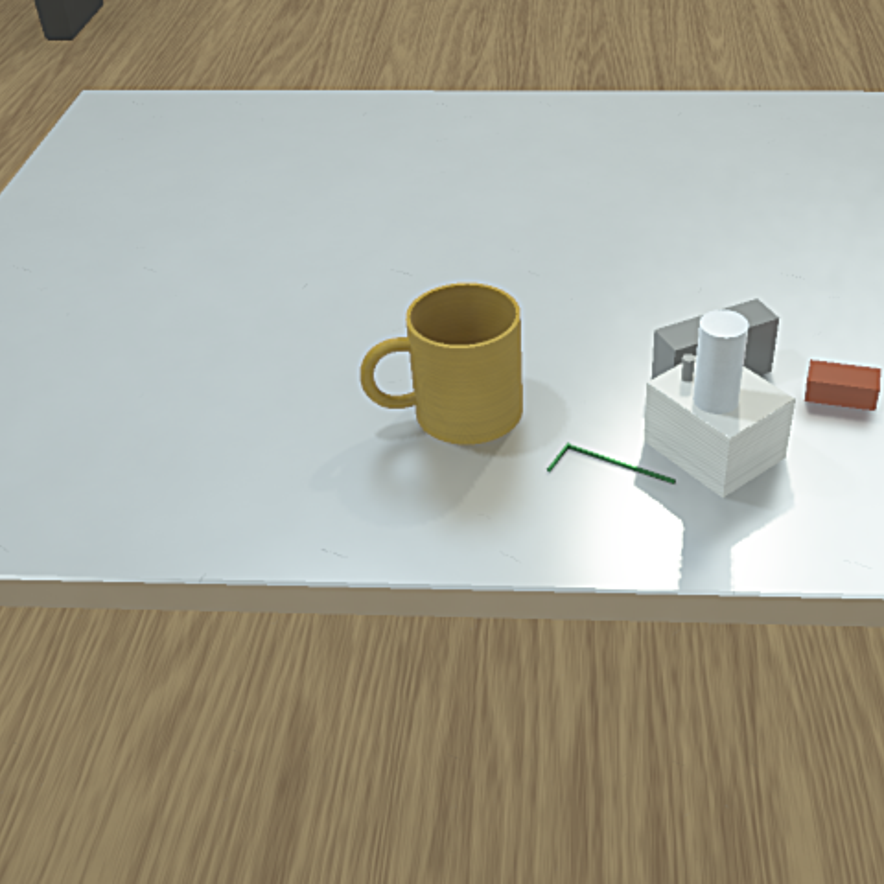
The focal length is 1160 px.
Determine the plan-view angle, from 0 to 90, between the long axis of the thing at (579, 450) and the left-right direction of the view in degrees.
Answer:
Approx. 32 degrees.
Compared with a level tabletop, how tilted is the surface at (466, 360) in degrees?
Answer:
Approx. 90 degrees.
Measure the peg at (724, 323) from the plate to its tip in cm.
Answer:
Approx. 6.1 centimetres.
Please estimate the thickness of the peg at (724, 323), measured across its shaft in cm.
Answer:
Approx. 3.0 centimetres.
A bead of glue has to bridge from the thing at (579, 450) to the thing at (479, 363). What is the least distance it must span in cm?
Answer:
Approx. 4.2 centimetres.
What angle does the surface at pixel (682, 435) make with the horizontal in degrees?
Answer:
Approx. 90 degrees.
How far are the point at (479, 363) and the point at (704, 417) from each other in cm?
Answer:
Approx. 15.3 centimetres.
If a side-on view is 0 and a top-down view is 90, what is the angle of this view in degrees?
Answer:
Approx. 40 degrees.
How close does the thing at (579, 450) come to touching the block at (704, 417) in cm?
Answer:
Approx. 1.3 centimetres.
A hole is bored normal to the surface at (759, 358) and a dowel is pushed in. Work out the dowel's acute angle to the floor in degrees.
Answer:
Approx. 0 degrees.
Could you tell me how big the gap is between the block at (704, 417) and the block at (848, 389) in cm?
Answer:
Approx. 5.7 centimetres.
